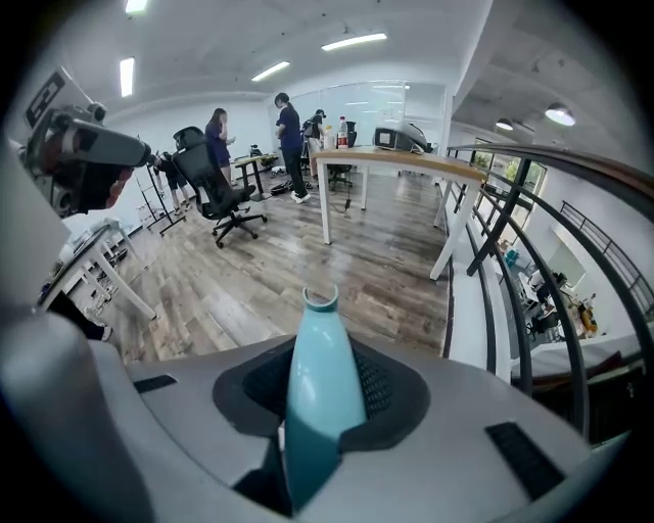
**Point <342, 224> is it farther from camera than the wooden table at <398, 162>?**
yep

